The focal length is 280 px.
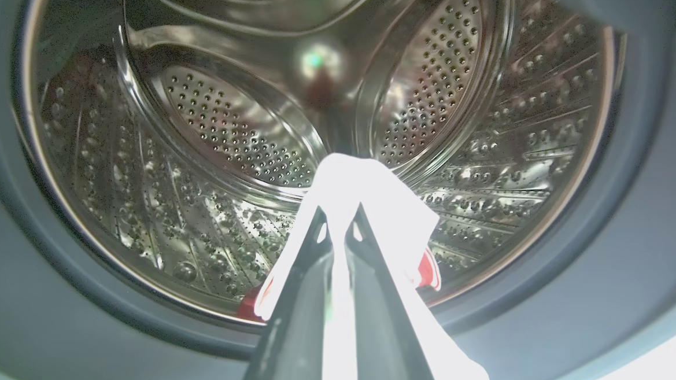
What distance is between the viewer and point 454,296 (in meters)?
0.265

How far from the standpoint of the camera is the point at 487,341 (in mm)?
219

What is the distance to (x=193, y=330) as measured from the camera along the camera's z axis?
0.209 m

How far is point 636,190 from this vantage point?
149 millimetres

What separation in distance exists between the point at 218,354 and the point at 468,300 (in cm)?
21.2

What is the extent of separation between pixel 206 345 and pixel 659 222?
0.955 ft

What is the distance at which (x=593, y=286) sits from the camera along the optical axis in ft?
0.571

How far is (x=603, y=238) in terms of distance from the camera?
0.563 ft

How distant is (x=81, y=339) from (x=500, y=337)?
270 mm

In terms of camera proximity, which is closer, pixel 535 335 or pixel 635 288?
pixel 635 288

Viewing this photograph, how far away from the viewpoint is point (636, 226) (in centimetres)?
15.0

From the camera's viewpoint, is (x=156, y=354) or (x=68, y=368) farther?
(x=156, y=354)

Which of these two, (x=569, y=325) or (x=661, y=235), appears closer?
(x=661, y=235)

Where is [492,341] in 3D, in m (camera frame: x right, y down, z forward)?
(0.120, 0.118, 0.216)

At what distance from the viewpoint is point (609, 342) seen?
0.514 feet

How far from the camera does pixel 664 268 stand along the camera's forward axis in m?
0.134

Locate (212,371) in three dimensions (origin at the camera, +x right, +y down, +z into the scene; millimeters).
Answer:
(-88, 128, 200)

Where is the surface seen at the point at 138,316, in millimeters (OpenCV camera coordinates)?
(-126, 80, 180)

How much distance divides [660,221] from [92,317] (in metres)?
0.306

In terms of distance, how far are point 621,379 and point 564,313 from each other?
51 mm

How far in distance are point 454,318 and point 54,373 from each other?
0.889 feet
